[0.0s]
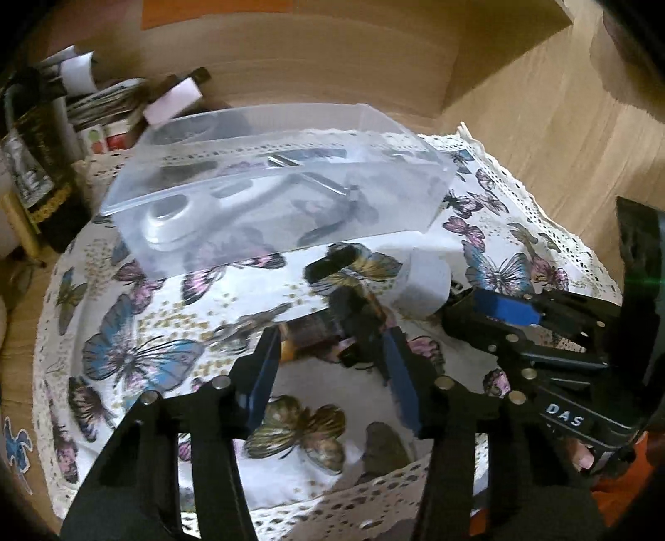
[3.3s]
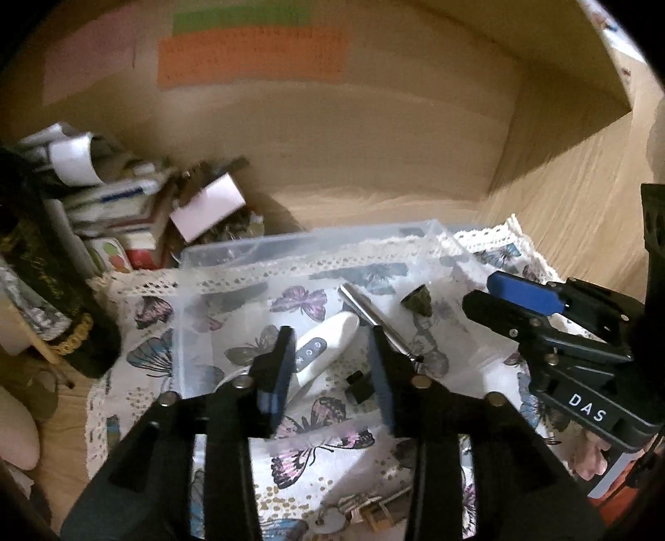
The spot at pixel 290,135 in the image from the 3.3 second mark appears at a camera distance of twenty-six centimetres.
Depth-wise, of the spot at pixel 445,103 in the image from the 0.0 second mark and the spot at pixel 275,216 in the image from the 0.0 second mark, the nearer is the spot at pixel 275,216 in the image from the 0.0 second mark.
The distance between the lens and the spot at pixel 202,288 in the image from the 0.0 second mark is sixteen centimetres.
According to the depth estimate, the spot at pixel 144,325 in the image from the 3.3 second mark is nineteen centimetres from the camera.
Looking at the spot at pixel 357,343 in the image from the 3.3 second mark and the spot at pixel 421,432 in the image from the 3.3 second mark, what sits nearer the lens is the spot at pixel 421,432 in the image from the 3.3 second mark.
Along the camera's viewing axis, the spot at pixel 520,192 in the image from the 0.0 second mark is thirty centimetres out.
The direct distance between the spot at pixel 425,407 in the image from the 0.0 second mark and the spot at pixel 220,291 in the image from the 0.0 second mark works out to fifteen centimetres.
